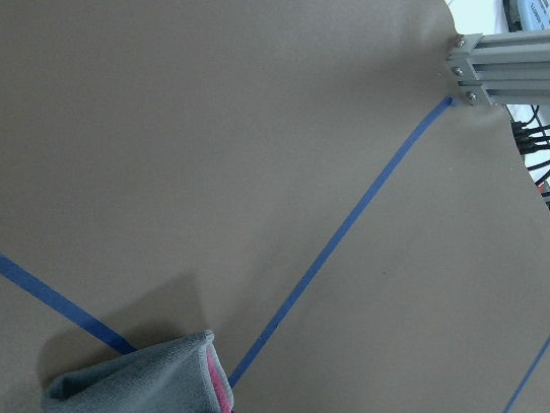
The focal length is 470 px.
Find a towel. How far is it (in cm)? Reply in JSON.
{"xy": [178, 376], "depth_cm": 34.9}
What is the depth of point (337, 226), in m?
0.420
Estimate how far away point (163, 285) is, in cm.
35.0
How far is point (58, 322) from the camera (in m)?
0.318
